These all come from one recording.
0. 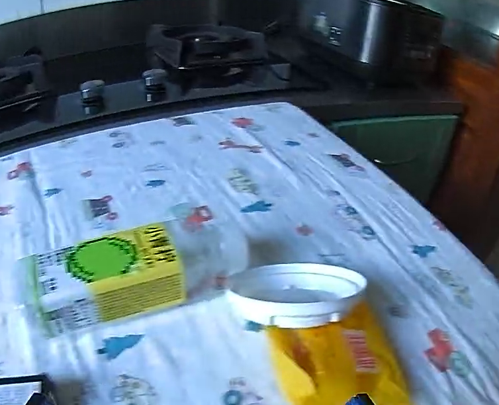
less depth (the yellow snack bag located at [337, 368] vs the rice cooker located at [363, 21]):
The yellow snack bag.
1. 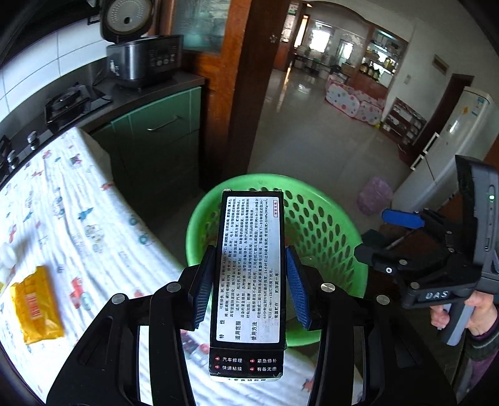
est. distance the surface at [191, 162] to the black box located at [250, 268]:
897 mm.
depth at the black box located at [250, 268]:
110 mm.
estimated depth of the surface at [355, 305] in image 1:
67 mm.
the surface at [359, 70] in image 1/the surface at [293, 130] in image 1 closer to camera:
The surface at [293, 130] in image 1.
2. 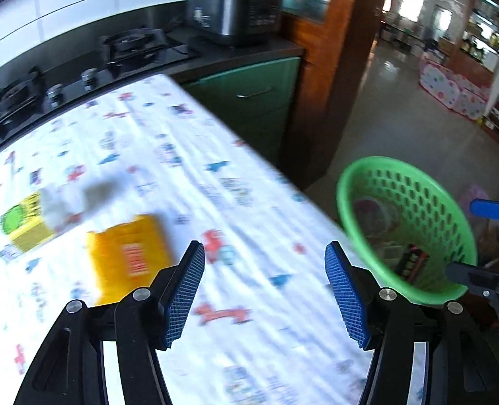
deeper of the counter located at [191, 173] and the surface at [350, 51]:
The surface at [350, 51].
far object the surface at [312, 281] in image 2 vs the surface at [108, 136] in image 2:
The surface at [108, 136] in image 2.
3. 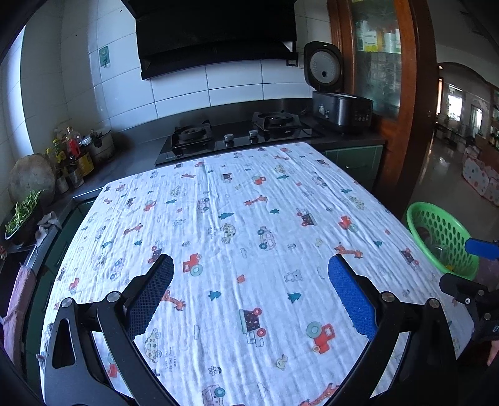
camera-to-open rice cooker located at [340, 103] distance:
722 mm.
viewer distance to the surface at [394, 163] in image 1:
2210 mm.
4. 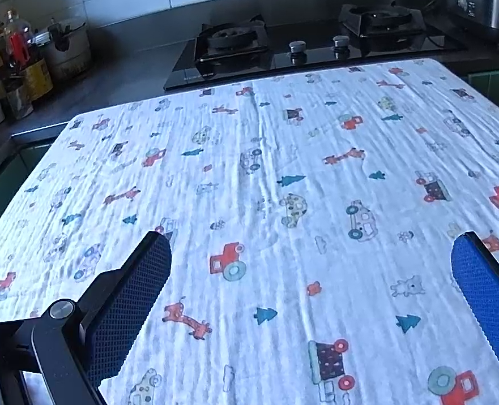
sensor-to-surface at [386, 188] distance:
350 mm.
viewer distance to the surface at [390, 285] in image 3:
214 mm.
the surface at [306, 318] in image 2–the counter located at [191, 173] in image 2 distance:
218 mm.
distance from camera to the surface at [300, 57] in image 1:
4089 mm.
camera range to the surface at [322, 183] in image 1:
1549 mm.
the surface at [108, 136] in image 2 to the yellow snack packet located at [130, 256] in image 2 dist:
239 mm.
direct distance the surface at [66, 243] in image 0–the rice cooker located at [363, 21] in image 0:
685 mm.
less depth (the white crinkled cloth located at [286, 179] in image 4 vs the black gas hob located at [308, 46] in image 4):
The white crinkled cloth.
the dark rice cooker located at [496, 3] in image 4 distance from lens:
590 mm.
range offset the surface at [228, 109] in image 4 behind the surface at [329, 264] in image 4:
270 mm.
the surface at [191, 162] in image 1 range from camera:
920 mm.
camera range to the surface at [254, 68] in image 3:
941 mm.
